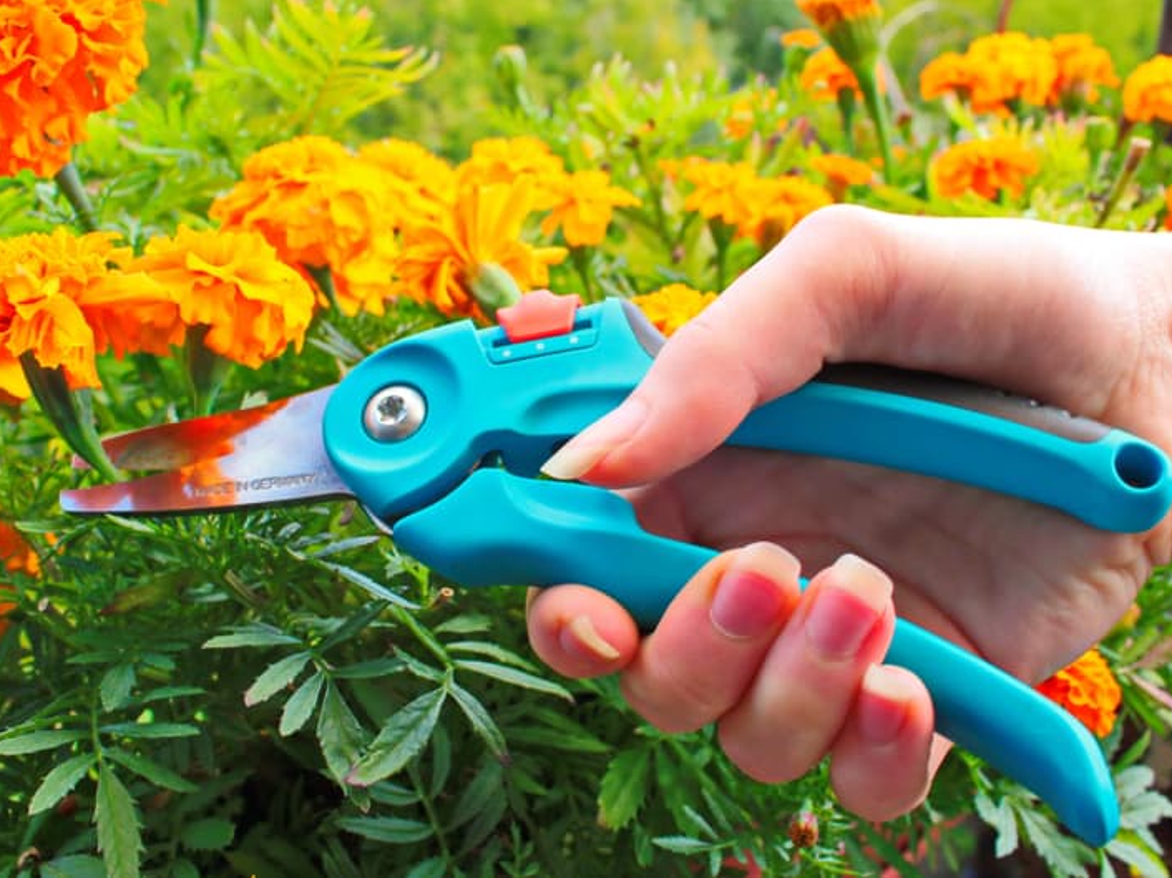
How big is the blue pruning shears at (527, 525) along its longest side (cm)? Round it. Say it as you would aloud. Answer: Nineteen centimetres
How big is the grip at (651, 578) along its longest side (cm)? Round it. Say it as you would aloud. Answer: Thirteen centimetres
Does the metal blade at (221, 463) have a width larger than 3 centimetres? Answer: No
